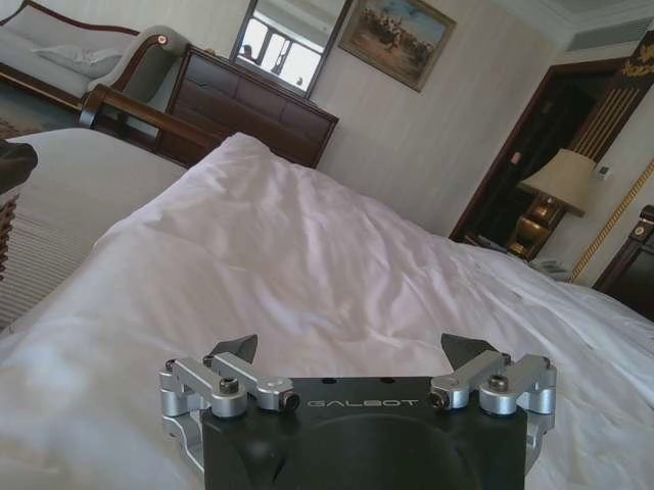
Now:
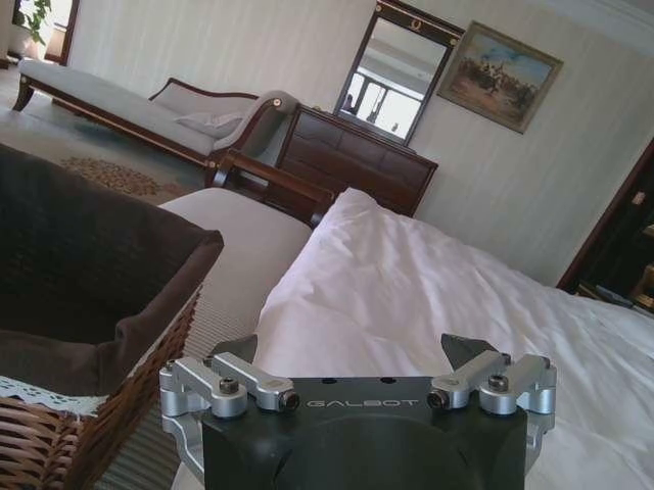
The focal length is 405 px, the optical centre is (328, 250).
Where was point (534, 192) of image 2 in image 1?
[429, 150]
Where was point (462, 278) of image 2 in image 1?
[348, 220]
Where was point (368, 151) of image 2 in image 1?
[267, 101]
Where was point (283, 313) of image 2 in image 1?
[114, 240]
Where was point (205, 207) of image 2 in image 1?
[62, 145]
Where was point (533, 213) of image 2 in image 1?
[428, 170]
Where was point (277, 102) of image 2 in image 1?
[162, 39]
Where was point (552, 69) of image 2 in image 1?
[446, 29]
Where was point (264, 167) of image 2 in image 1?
[145, 109]
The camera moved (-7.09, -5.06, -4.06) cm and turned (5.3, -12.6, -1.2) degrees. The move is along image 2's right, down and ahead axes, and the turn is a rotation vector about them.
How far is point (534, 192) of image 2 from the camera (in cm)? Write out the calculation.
In image 1: (429, 150)
Lens distortion: small
With the camera's turn undone = (429, 150) rotated by (-5.3, 12.6, 1.2) degrees = (530, 186)
Parallax in y = 186 − 192 = -6 px, too small to triangulate
Estimated depth ≈ 347.5 cm
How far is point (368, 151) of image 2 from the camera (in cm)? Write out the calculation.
In image 1: (267, 101)
Lens distortion: small
With the camera's turn undone = (267, 101) rotated by (-5.3, 12.6, 1.2) degrees = (360, 143)
Parallax in x = 360 − 368 = -8 px, too small to triangulate
Estimated depth ≈ 305.3 cm
